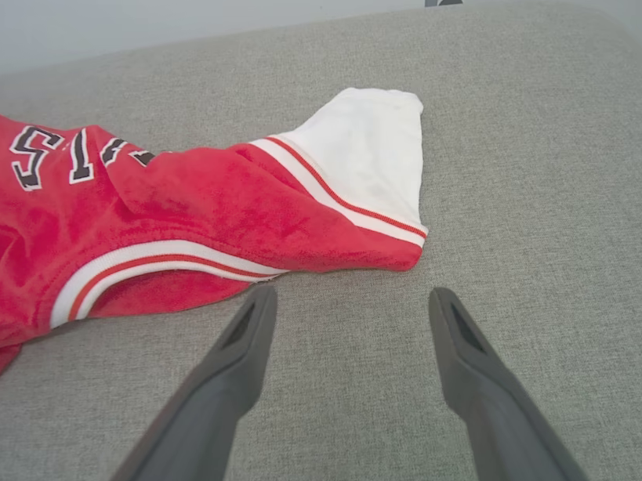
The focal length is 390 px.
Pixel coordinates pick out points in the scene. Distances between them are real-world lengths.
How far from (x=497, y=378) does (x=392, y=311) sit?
0.131 metres

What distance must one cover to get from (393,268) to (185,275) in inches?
4.32

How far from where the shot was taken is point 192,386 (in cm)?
7.3

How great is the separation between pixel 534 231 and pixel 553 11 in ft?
0.953

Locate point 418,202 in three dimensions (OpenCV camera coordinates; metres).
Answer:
(0.060, -0.024, 0.238)

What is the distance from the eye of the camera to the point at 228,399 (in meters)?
0.075

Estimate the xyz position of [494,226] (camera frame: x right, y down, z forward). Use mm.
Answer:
(102, -8, 222)

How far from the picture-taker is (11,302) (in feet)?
0.637

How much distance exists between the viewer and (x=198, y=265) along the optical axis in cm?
19.7

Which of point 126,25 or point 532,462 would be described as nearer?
point 532,462

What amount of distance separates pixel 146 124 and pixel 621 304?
0.341 metres

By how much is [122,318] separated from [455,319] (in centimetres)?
19.5

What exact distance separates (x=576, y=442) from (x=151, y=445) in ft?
0.606

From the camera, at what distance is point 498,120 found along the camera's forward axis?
0.891ft

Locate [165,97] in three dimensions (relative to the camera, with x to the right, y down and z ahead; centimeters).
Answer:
(-12.8, -11.8, 33.4)

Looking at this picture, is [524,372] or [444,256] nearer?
[524,372]

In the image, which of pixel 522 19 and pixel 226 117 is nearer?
pixel 226 117

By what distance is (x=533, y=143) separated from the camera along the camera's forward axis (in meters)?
0.256

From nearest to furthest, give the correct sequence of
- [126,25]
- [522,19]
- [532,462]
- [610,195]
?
[532,462], [610,195], [522,19], [126,25]

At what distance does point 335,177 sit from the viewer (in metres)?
0.223

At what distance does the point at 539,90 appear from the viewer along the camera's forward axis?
0.288 meters

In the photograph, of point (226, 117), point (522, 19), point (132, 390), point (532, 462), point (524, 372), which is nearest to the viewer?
point (532, 462)

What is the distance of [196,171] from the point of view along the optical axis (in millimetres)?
191
